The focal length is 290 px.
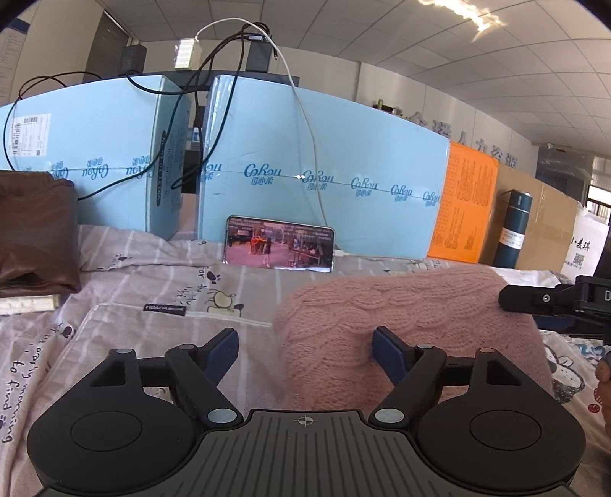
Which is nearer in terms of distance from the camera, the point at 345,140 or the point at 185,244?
the point at 185,244

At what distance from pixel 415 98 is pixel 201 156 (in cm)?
446.1

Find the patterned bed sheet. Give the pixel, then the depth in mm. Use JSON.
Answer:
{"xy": [126, 291], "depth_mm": 256}

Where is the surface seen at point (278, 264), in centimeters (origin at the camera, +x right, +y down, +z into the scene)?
(-3.9, 0.2, 39.4)

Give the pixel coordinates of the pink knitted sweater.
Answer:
(412, 317)

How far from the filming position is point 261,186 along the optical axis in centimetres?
38.8

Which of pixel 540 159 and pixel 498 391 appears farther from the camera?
pixel 540 159

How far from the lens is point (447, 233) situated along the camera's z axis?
2.033ft

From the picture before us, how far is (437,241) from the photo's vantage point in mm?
624

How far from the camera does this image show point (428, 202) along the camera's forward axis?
20.66 inches

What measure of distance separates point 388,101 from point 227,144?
4165mm

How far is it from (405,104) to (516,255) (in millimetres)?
4017

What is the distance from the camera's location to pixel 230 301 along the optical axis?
29.1 cm

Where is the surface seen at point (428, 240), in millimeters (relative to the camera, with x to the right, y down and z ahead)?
(253, -48, 559)

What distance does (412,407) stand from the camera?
0.204 feet

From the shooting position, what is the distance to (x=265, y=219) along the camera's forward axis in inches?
15.57

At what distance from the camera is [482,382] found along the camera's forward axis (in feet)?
0.220

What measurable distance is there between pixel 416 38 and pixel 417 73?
3.772 feet

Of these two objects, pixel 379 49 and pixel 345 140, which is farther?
pixel 379 49
